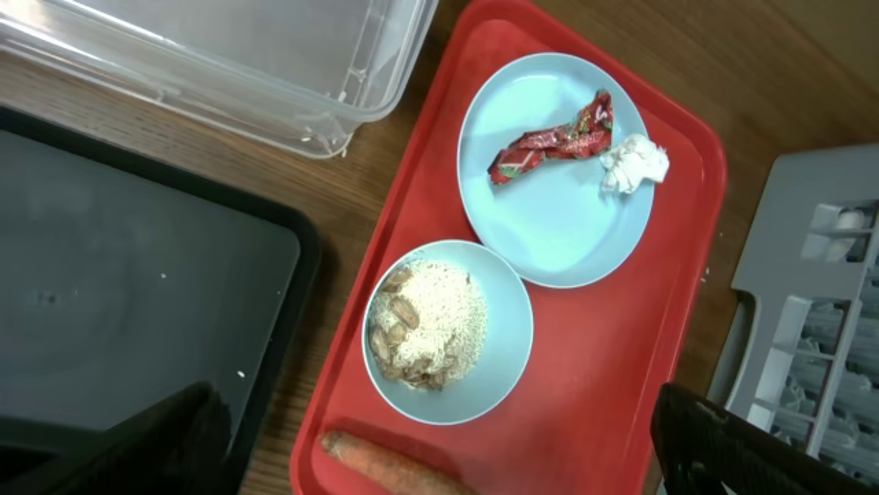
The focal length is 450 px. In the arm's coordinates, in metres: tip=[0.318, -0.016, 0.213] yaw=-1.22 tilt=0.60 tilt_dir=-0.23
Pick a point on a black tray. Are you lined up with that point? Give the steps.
Black tray: at (41, 437)
Spot straight below the gripper: (325, 307)
Offset right in the picture ≈ -0.154 m
Offset up in the picture ≈ -0.068 m
Picture right, in the arm's axes = (cos(yaw), sin(yaw)) = (cos(-1.22), sin(-1.22)) = (0.344, -0.939)
Picture up, in the arm's axes = (-sin(yaw), cos(yaw)) = (0.939, 0.344)
Move = offset right · picture right + offset up · picture up = -0.154 · (0.344, -0.939) + (-0.068) · (0.939, 0.344) = (-0.117, 0.121) m
Target = tip + move = (0.318, -0.016) + (-0.117, 0.121) = (0.201, 0.105) m
Distance to move = √((-0.117)² + 0.121²) = 0.168 m
Lined up (within 0.02 m)? 0.168 ≥ 0.02, so no
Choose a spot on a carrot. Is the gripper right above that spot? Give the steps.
Carrot: at (379, 466)
Spot straight below the gripper: (325, 307)
Offset right in the picture ≈ 0.035 m
Offset up in the picture ≈ -0.104 m
Picture right, in the arm's axes = (cos(yaw), sin(yaw)) = (cos(-1.22), sin(-1.22)) = (0.344, -0.939)
Picture up, in the arm's axes = (-sin(yaw), cos(yaw)) = (0.939, 0.344)
Move = offset right · picture right + offset up · picture up = 0.035 · (0.344, -0.939) + (-0.104) · (0.939, 0.344) = (-0.086, -0.069) m
Target = tip + move = (0.318, -0.016) + (-0.086, -0.069) = (0.232, -0.085) m
Distance to move = √((-0.086)² + (-0.069)²) = 0.110 m
Lined up (within 0.02 m)? 0.110 ≥ 0.02, so no
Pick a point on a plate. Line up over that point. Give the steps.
Plate: at (563, 228)
Spot straight below the gripper: (325, 307)
Offset right in the picture ≈ 0.192 m
Offset up in the picture ≈ 0.061 m
Picture right, in the arm's axes = (cos(yaw), sin(yaw)) = (cos(-1.22), sin(-1.22)) = (0.344, -0.939)
Picture up, in the arm's axes = (-sin(yaw), cos(yaw)) = (0.939, 0.344)
Move = offset right · picture right + offset up · picture up = 0.192 · (0.344, -0.939) + 0.061 · (0.939, 0.344) = (0.123, -0.159) m
Target = tip + move = (0.318, -0.016) + (0.123, -0.159) = (0.441, -0.175) m
Distance to move = √(0.123² + (-0.159)²) = 0.201 m
Lined up already (within 0.02 m)? 0.201 ≥ 0.02, so no
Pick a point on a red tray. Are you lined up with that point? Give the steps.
Red tray: at (559, 442)
Spot straight below the gripper: (325, 307)
Offset right in the picture ≈ 0.193 m
Offset up in the picture ≈ -0.118 m
Picture right, in the arm's axes = (cos(yaw), sin(yaw)) = (cos(-1.22), sin(-1.22)) = (0.344, -0.939)
Picture up, in the arm's axes = (-sin(yaw), cos(yaw)) = (0.939, 0.344)
Move = offset right · picture right + offset up · picture up = 0.193 · (0.344, -0.939) + (-0.118) · (0.939, 0.344) = (-0.044, -0.222) m
Target = tip + move = (0.318, -0.016) + (-0.044, -0.222) = (0.274, -0.238) m
Distance to move = √((-0.044)² + (-0.222)²) = 0.226 m
Lined up (within 0.02 m)? 0.226 ≥ 0.02, so no
